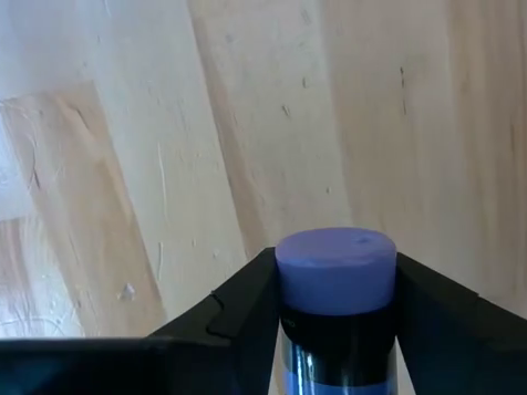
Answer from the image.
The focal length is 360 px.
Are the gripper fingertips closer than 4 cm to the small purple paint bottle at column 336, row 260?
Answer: yes
